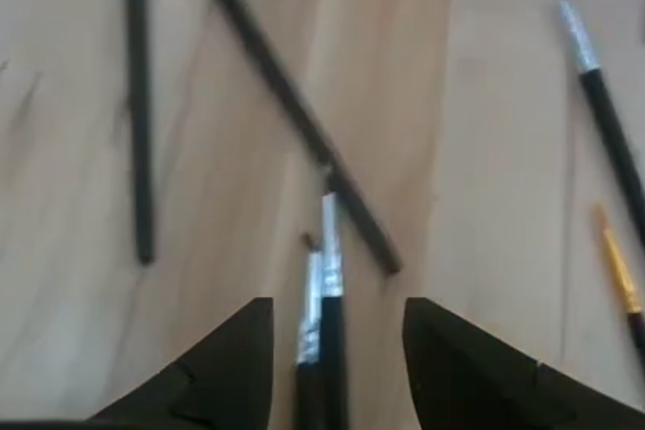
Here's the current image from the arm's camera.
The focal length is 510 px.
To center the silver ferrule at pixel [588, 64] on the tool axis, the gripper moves 88 mm right and 50 mm up.
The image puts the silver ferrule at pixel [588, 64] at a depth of 175 mm.
